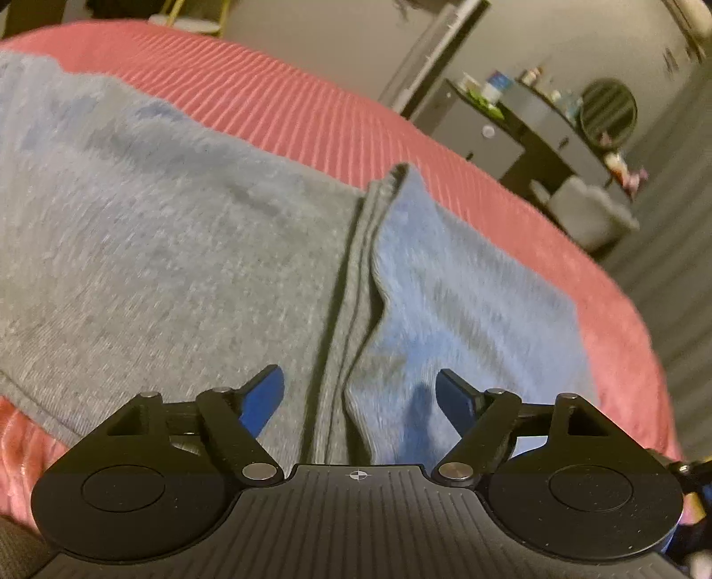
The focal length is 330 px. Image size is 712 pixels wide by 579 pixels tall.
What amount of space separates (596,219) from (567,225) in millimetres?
156

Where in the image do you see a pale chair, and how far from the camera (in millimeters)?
(588, 214), 1198 millimeters

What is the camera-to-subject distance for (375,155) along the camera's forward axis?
37.4 centimetres

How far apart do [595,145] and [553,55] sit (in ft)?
1.918

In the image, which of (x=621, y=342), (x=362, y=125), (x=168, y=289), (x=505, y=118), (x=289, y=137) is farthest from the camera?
(x=505, y=118)

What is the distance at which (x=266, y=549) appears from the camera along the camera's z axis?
0.044 meters

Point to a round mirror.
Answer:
(608, 112)

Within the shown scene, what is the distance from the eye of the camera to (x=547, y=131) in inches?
46.71

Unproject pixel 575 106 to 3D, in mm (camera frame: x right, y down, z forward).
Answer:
(1108, -966, 1228)

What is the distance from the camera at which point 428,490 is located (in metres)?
0.057

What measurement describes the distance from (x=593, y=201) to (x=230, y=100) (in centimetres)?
145.3

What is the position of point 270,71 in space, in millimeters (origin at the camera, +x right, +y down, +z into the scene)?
(-135, -337, 404)

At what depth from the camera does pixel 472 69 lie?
4.269 ft

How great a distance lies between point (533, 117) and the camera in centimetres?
118.3

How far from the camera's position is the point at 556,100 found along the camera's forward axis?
50.47 inches

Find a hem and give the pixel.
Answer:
[356,285]

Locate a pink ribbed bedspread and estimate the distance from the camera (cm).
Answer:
(312,116), 36.1 cm

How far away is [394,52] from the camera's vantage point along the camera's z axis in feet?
4.500

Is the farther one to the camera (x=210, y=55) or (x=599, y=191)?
(x=599, y=191)

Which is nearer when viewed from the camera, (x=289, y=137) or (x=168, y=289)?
(x=168, y=289)

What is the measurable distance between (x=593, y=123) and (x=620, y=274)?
863 mm
